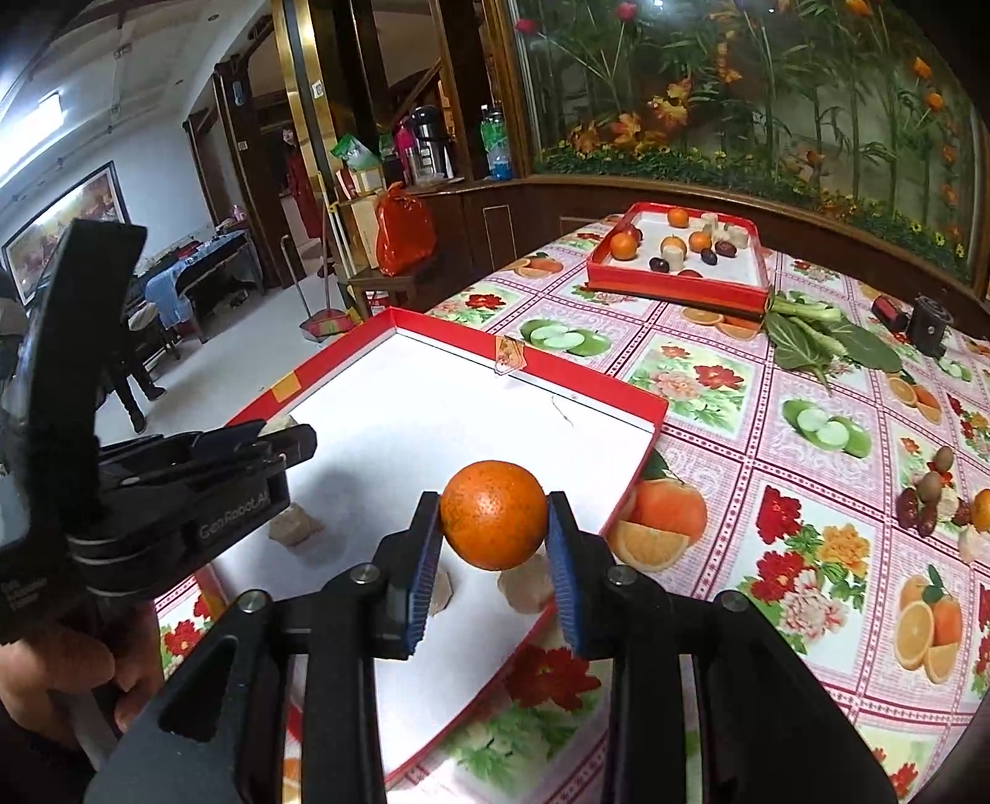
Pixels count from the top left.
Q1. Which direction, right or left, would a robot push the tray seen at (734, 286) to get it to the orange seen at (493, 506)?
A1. left

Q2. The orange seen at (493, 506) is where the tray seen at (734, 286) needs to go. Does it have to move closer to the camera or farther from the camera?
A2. closer

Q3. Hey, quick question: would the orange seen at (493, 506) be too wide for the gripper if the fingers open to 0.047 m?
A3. no

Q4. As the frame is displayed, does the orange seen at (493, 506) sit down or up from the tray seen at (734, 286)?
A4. down

